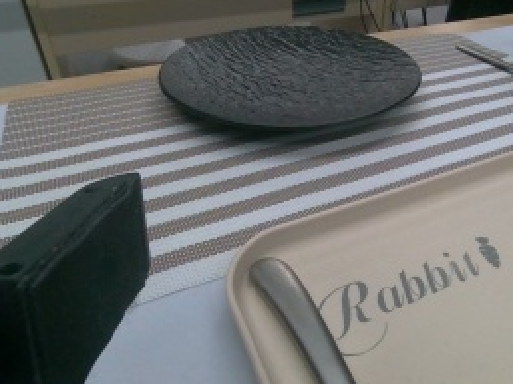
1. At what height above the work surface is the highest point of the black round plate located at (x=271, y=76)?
2.4 cm
